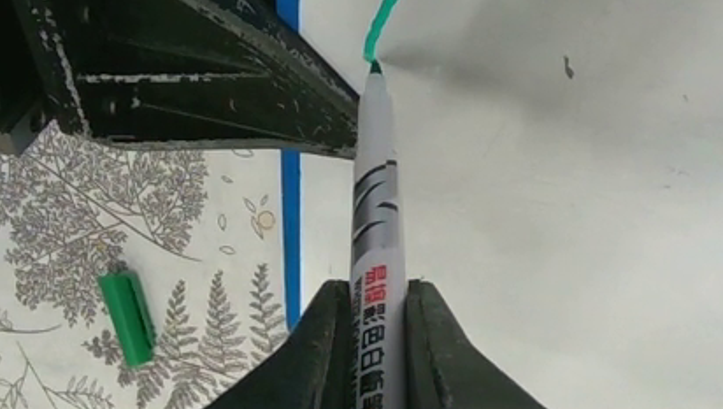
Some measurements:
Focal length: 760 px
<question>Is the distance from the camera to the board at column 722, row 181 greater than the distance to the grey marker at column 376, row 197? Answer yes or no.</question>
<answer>Yes.</answer>
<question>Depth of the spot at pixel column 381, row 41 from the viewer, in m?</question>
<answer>Somewhere near 0.190 m.</answer>
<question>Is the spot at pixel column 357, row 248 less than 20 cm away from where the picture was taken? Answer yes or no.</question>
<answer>Yes.</answer>
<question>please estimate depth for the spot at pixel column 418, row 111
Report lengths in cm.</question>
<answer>20.8 cm or so.</answer>
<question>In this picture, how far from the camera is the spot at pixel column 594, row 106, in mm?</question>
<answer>Estimated at 189 mm.</answer>
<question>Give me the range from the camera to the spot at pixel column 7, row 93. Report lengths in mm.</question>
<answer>191 mm, roughly.</answer>
